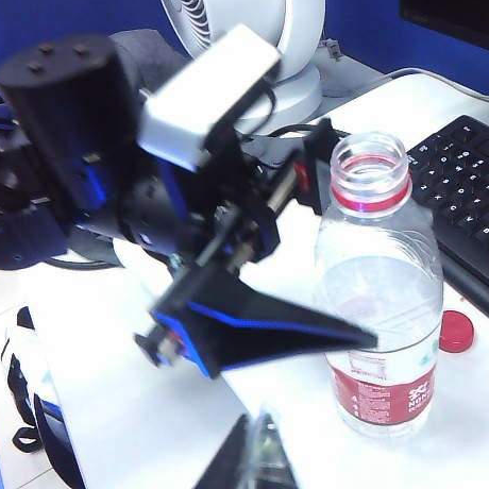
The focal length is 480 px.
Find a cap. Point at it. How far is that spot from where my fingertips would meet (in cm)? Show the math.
Where the fingertips would meet: pixel (254, 420), depth ≈ 9.6 cm
Cap: pixel (456, 332), depth ≈ 36.7 cm
Ahead = object depth - fingertip depth = 36.7 - 9.6 = 27.1 cm
Right of the fingertips ≈ 12.8 cm
Down from the fingertips ≈ 3.9 cm
Distance = √(ahead² + right² + down²) = √(27.1² + 12.8² + 3.9²) = 30.2 cm
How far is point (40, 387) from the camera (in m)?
0.868
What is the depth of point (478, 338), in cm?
37.0
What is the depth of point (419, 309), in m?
0.218
